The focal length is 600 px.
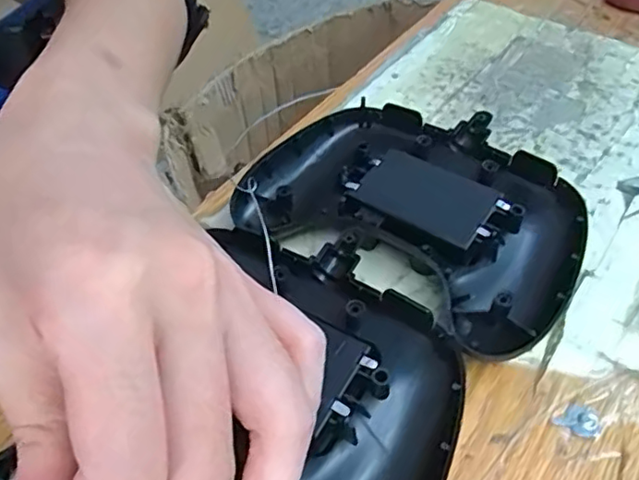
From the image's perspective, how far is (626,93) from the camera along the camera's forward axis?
29.5 centimetres

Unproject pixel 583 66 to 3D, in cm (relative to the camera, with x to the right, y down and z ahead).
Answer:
(13.6, -9.0, 31.0)

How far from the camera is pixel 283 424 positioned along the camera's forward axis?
5.46 inches

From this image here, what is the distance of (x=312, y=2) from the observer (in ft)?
6.05

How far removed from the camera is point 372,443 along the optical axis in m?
0.18

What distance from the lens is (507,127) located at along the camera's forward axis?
0.28 metres

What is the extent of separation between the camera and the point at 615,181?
255 millimetres

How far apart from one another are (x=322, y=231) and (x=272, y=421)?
0.361ft

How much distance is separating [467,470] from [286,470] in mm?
68

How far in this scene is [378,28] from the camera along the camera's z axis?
2.830 feet

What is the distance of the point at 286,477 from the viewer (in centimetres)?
13.9

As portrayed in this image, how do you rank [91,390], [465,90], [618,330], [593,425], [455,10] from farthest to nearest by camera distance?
[455,10], [465,90], [618,330], [593,425], [91,390]

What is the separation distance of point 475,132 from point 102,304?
184 mm

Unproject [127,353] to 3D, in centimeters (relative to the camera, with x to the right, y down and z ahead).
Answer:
(-3.9, 2.3, 12.2)

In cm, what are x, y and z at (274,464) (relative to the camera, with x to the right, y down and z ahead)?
(-1.0, 5.2, 13.8)

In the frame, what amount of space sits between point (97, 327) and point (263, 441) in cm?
4.8

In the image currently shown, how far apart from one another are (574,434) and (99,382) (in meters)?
0.14

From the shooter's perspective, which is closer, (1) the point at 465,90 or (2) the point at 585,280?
(2) the point at 585,280

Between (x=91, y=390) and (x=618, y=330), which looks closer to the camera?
(x=91, y=390)

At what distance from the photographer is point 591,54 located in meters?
0.32

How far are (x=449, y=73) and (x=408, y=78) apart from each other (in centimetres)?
2.2

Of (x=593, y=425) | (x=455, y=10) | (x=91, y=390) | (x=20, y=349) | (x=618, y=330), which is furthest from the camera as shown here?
(x=455, y=10)

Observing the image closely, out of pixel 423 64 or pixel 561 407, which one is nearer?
pixel 561 407
